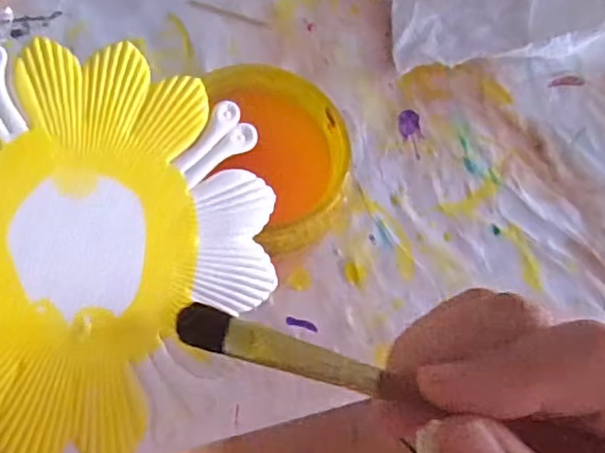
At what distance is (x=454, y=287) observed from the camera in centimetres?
34.5

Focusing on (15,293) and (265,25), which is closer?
(15,293)

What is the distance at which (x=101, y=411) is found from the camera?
18.3cm

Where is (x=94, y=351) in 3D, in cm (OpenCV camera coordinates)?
(-6.3, 3.8, 18.2)

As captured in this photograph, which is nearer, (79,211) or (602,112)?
(79,211)

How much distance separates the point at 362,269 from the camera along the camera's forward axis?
1.120 feet

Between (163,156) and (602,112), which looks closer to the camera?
(163,156)

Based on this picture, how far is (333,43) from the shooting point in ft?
1.25

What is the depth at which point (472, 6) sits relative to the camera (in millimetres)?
401

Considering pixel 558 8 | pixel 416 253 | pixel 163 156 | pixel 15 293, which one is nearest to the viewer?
pixel 15 293

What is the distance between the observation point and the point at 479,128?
0.38 m

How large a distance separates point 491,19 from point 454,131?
0.276 feet

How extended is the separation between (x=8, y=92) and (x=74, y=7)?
0.702 ft

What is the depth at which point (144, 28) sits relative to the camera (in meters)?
0.36

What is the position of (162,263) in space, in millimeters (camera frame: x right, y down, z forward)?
(-45, 12, 192)

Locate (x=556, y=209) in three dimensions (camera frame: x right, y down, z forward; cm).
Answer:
(13.5, -1.2, 37.4)

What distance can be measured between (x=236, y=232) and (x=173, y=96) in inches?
1.96

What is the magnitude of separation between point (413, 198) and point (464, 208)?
0.091ft

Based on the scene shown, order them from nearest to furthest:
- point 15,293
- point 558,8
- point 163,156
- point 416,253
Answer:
point 15,293 → point 163,156 → point 416,253 → point 558,8

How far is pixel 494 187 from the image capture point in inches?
14.53

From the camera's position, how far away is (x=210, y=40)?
0.36 meters

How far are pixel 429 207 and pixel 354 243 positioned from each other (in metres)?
0.05

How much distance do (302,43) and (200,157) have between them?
20.4cm
